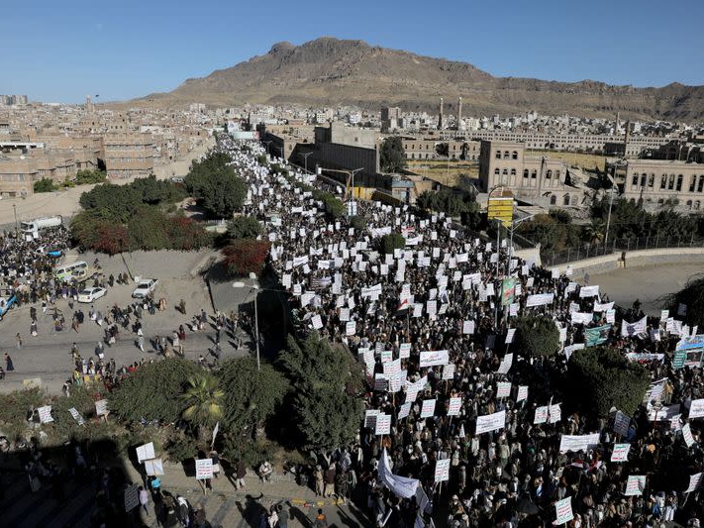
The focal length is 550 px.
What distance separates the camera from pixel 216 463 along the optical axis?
1499 centimetres

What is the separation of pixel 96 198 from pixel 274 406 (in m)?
39.2

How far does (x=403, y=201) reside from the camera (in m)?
57.7

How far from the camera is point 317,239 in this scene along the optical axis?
3645 centimetres

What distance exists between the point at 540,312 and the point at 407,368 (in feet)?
26.3

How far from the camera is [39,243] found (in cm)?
4341

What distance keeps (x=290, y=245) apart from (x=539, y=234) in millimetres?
19326

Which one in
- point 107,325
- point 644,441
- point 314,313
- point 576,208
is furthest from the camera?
point 576,208

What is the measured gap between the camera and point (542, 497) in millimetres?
12544

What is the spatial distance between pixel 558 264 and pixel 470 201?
16436mm

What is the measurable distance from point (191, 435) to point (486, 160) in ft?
182

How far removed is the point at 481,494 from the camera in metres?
12.1

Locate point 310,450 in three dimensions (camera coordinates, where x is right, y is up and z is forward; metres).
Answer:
(-1.16, -5.21, 15.43)

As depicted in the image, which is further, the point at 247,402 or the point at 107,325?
the point at 107,325

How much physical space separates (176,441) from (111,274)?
21.8 metres

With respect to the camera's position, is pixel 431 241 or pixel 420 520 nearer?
pixel 420 520

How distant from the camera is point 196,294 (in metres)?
34.2

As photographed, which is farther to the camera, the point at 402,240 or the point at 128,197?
the point at 128,197

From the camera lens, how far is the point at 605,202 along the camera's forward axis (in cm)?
5086

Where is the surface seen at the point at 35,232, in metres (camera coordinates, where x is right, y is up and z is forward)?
(-26.04, 2.61, 45.69)

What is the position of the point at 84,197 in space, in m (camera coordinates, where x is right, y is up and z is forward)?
(-24.45, 6.07, 50.76)

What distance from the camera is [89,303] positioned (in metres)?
31.7

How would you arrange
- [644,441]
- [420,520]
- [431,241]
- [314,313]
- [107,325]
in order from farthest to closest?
1. [431,241]
2. [107,325]
3. [314,313]
4. [644,441]
5. [420,520]
